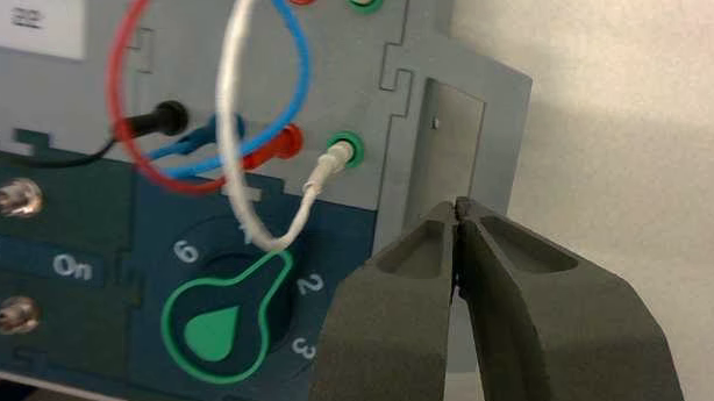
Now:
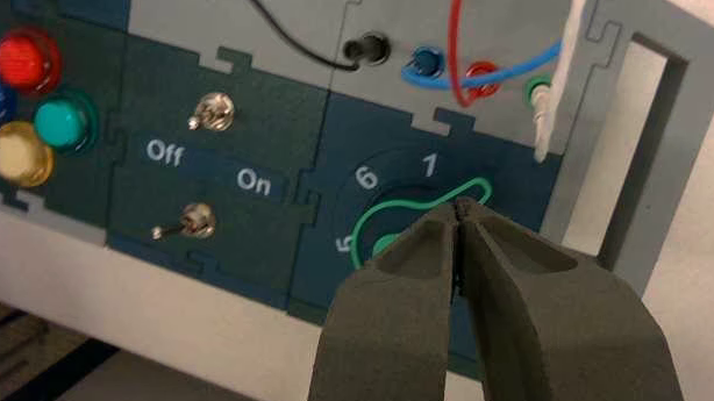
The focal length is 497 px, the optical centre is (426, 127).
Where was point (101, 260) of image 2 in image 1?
out of view
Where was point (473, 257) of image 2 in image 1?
on the gripper
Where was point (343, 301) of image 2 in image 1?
on the gripper
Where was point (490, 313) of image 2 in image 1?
on the gripper
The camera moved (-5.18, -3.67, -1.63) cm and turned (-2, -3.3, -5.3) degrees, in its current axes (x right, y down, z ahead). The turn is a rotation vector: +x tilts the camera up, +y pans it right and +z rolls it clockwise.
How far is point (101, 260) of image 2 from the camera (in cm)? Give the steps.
In image 1: out of view, so can't triangulate
Estimated depth ≈ 36.0 cm
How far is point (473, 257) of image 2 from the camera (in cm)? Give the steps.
In image 1: it moves with the camera, so can't triangulate
Estimated depth ≈ 11.4 cm
